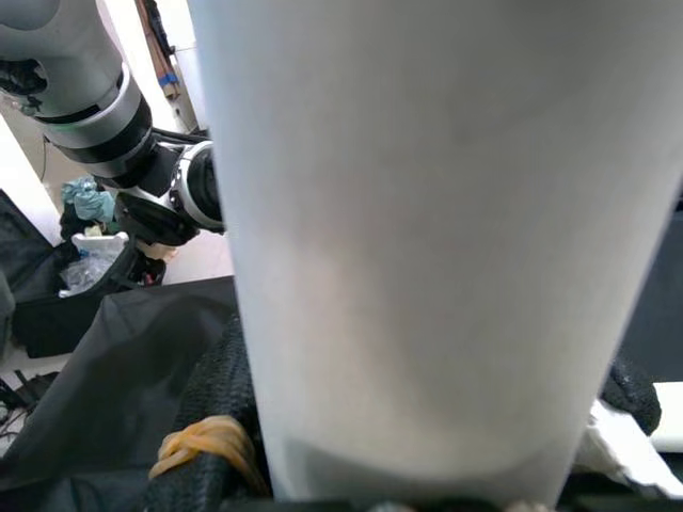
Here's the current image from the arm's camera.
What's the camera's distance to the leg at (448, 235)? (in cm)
About 4.3 cm.
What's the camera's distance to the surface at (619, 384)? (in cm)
About 6.6 cm.
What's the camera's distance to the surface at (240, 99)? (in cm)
About 4.6 cm.
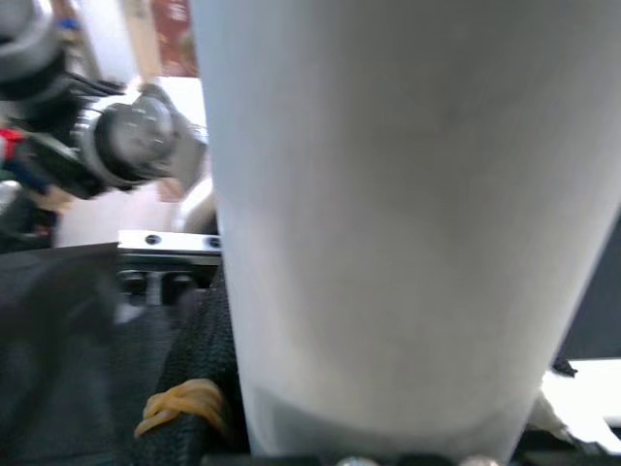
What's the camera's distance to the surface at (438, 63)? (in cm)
About 3.8 cm.
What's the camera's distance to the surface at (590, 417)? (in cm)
About 6.6 cm.
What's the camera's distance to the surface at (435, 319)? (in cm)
About 5.1 cm.
